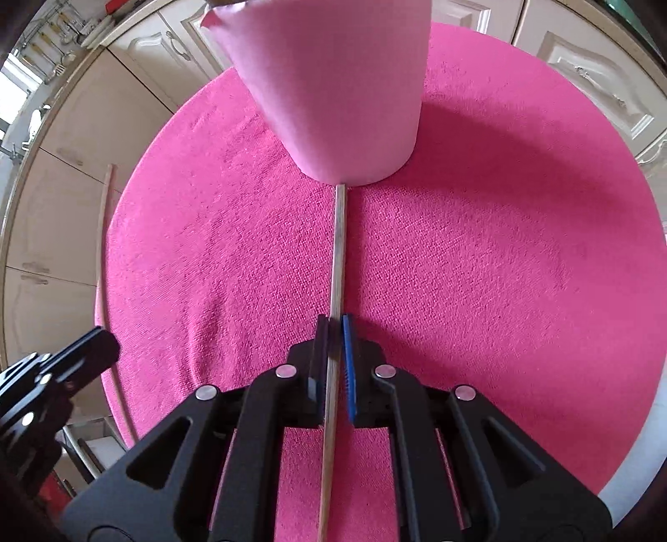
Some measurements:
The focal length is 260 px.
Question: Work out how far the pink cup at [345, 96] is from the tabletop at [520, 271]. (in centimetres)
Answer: Approximately 12.0 centimetres.

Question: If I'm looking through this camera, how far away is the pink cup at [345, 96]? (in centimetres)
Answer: Somewhere near 7.5 centimetres.

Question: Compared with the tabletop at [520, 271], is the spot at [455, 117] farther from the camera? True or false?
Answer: true

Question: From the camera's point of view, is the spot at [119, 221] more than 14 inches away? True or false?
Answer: false

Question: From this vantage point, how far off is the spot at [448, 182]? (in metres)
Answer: Depth: 0.129 metres.

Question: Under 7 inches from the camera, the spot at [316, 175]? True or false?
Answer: true

